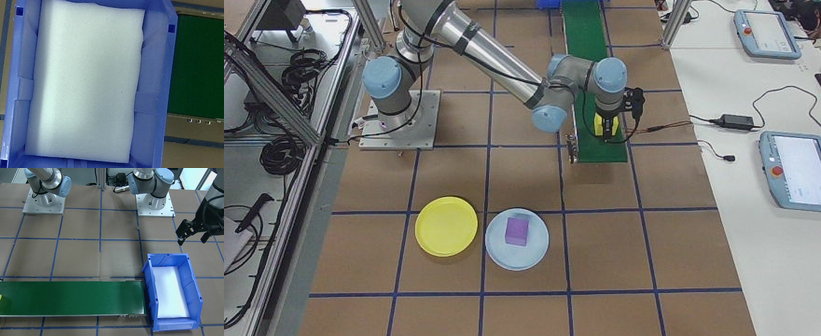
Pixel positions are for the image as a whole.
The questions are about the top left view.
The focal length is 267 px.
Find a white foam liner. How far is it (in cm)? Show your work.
Pixel: (86, 80)
Edge pixels: (77, 158), (94, 4)
Span in pixels = √((94 - 77)² + (158 - 4)²) = 155 px
Physical span ≈ 24.9 cm
Depth = focal length · physical span / span in pixels = 267 · 24.9 / 155 = 42.9 cm
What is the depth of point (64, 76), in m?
0.428
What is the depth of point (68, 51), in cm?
42.9
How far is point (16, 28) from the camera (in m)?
0.327
